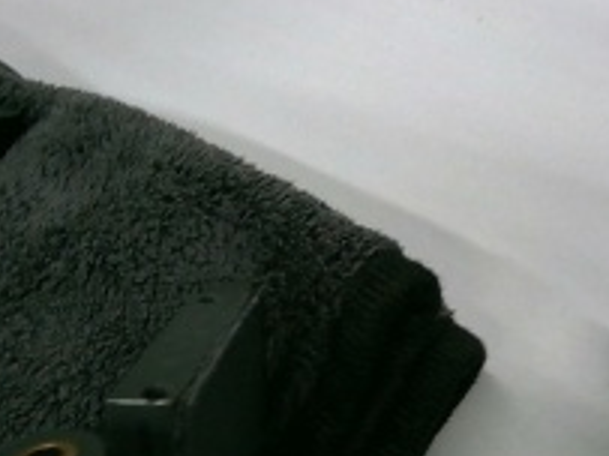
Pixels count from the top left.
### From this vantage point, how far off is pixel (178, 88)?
Depth: 191 millimeters.

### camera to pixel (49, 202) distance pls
It's 133 millimeters away.

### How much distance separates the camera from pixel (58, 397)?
Its depth is about 100 millimeters.

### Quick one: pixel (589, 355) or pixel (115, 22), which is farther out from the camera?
Farther: pixel (115, 22)

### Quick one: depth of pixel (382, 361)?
92 millimeters from the camera.

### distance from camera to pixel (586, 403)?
Around 105 millimeters.

